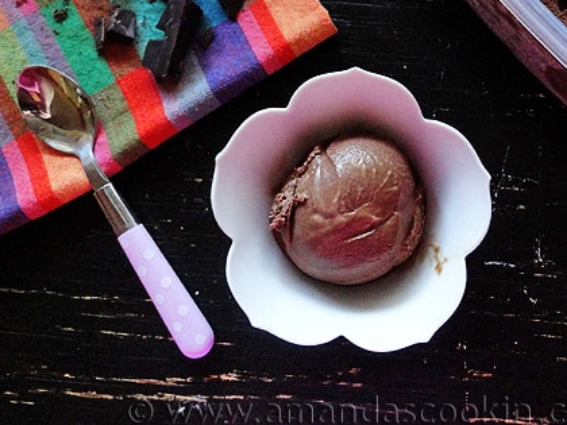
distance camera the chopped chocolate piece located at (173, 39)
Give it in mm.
Approx. 528 millimeters
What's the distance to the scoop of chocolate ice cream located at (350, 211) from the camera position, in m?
Approx. 0.487 meters
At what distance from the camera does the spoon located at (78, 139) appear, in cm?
Approx. 53.3 centimeters
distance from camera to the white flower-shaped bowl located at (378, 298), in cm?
Approx. 50.2 centimeters
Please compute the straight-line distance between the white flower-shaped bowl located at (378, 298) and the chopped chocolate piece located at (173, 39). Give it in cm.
Approx. 14.2 centimeters
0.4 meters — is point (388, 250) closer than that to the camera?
Nope
